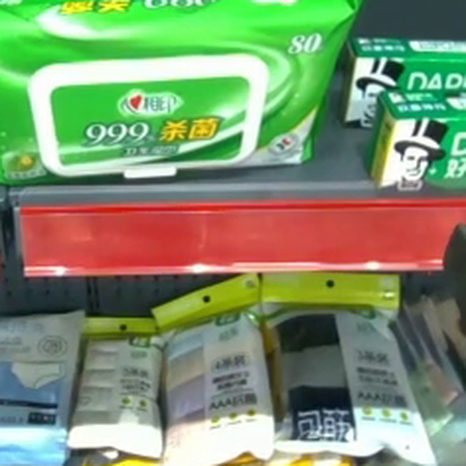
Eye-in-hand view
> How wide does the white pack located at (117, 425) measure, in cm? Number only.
9
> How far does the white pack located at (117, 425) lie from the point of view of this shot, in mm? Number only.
681
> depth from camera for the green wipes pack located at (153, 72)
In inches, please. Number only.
12
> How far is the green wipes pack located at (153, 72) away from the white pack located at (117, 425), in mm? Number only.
465
